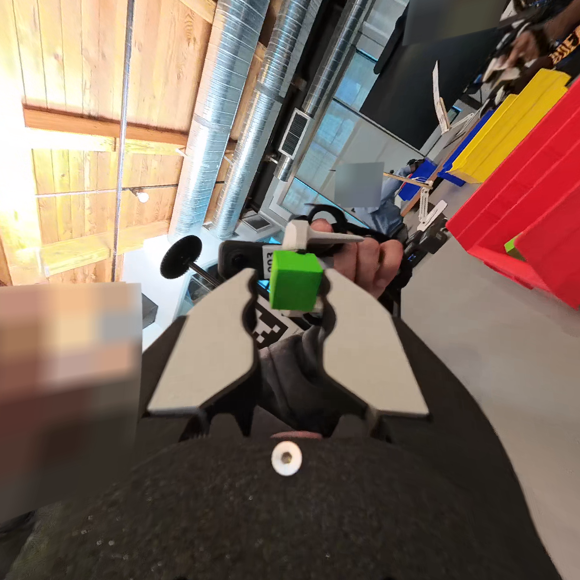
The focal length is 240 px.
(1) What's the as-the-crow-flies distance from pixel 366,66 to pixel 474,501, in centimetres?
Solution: Just about 567 centimetres.
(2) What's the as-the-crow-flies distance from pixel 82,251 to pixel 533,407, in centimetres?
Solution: Just about 359 centimetres.
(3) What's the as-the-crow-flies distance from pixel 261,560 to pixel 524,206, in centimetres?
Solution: Just about 47 centimetres.
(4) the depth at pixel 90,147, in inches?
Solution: Depth: 81 inches.
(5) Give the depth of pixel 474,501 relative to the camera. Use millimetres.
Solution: Its depth is about 47 millimetres.
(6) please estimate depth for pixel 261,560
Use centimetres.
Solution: 4 centimetres.
